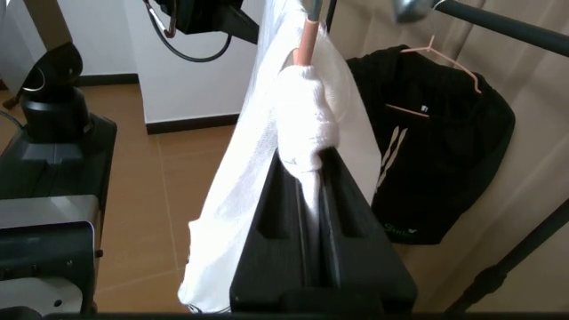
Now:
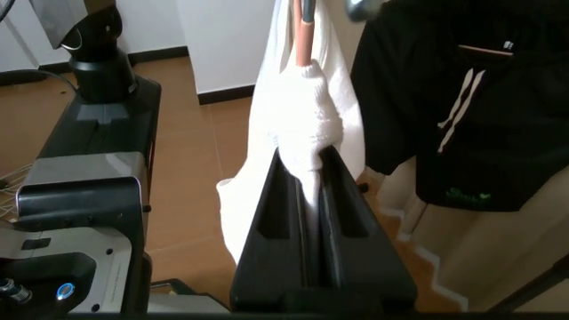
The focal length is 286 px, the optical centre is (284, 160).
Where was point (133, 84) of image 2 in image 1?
[89, 123]
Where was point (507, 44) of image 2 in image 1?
[423, 107]
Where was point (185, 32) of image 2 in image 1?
[137, 61]
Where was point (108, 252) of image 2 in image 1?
[57, 303]
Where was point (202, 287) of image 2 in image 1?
out of view
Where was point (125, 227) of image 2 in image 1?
[75, 275]
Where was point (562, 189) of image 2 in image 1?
[470, 224]
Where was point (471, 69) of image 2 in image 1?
[397, 126]
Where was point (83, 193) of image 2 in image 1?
[27, 239]
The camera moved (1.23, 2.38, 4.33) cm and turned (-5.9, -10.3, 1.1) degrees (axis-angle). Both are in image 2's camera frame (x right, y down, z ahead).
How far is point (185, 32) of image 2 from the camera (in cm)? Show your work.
Same point in image 1: (137, 61)
Lens distortion: small
Corrected for the turn = (137, 61) rotated by (5.9, 10.3, -1.1) degrees = (191, 38)
Shift in x = 191 - 185 = 6 px, too small to triangulate
Depth ≈ 165.6 cm
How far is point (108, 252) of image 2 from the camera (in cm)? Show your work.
Same point in image 1: (57, 303)
Lens distortion: too large to triangulate
Depth ≈ 32.8 cm
